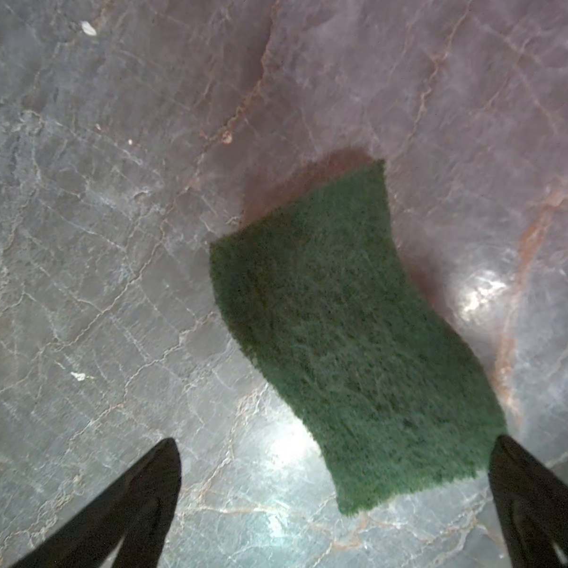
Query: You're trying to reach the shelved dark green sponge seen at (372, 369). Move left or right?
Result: Right for the shelved dark green sponge seen at (372, 369).
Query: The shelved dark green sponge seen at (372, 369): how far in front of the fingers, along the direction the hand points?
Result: Around 2.5 centimeters forward.
